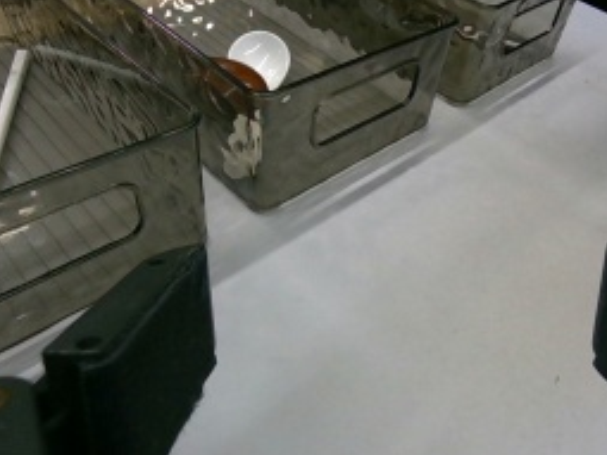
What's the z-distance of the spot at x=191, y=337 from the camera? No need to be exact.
~0.09 m.
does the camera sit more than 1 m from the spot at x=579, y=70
Nope.
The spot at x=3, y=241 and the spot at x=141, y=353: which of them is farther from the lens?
The spot at x=3, y=241.
